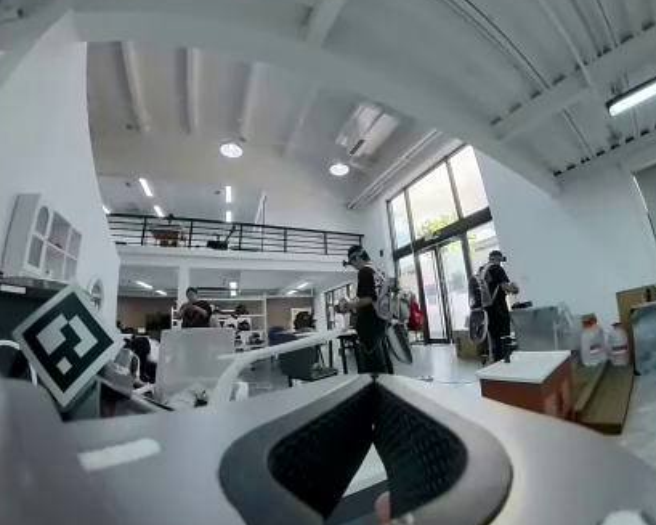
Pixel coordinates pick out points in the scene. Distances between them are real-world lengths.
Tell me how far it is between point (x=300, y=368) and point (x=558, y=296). roughly 142.7 inches
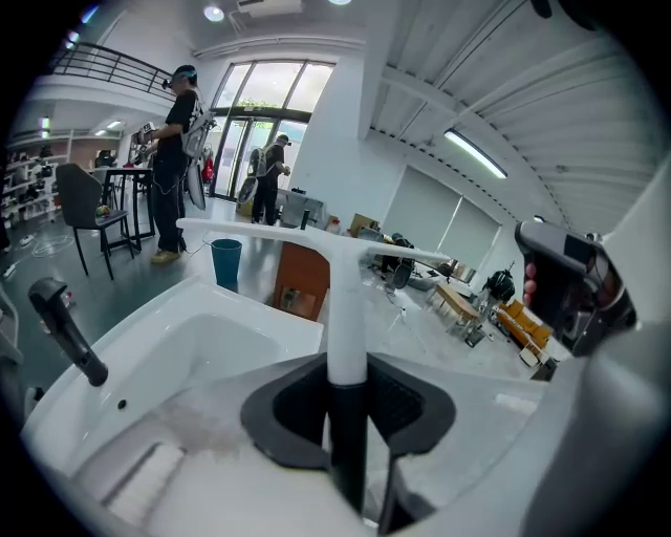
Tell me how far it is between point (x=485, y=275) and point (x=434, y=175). roughly 130.7 inches
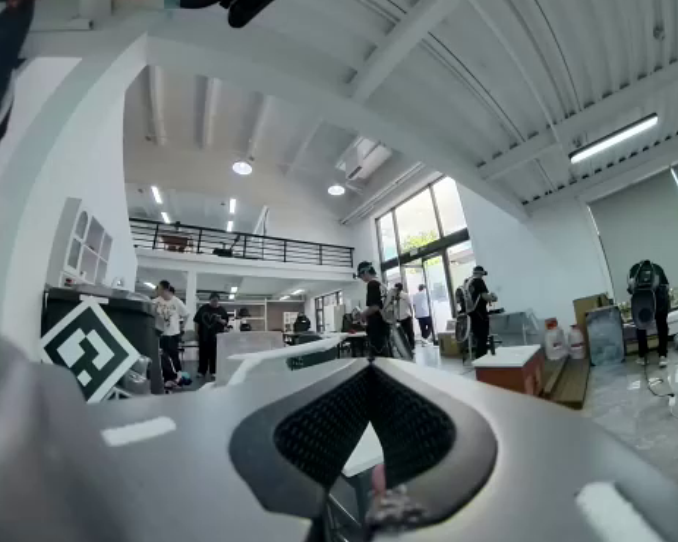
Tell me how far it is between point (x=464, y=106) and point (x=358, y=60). roughly 39.7 inches
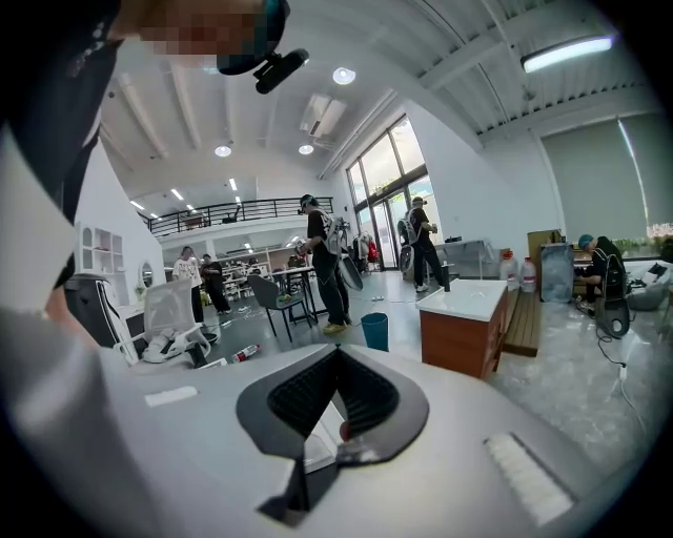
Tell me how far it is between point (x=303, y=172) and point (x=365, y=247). roughly 177.8 inches
